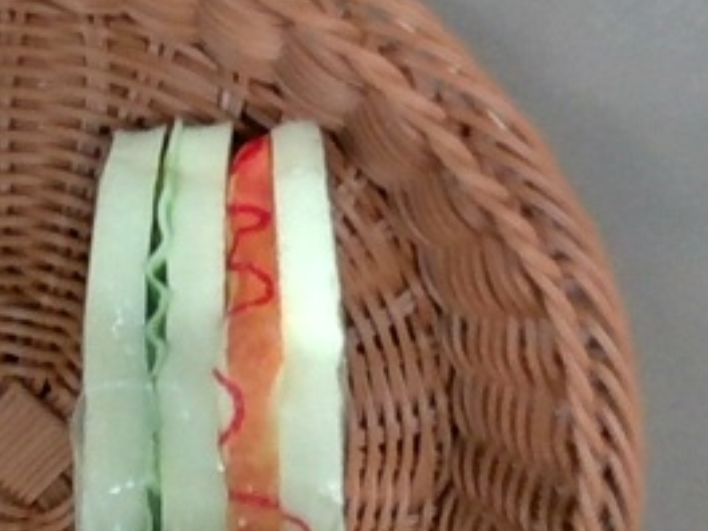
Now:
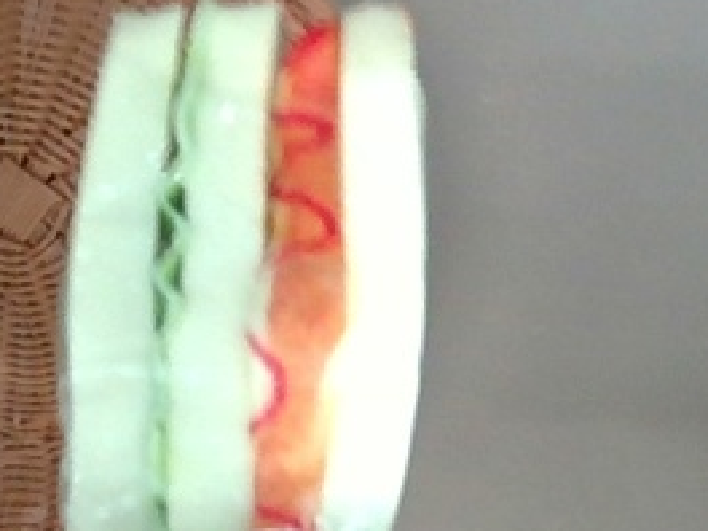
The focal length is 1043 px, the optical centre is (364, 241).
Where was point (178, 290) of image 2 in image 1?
moved
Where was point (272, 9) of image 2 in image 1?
moved
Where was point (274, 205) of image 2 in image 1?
moved
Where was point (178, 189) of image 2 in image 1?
moved
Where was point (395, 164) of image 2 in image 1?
moved
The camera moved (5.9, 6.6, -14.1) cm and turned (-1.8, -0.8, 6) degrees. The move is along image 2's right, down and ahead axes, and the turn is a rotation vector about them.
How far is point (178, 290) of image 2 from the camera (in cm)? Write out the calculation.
Same point in image 1: it moved, so can't triangulate
Depth by eye ~ 12.0 cm
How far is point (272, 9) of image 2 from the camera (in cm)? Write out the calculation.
Same point in image 1: it moved, so can't triangulate
Depth by eye ~ 13.5 cm
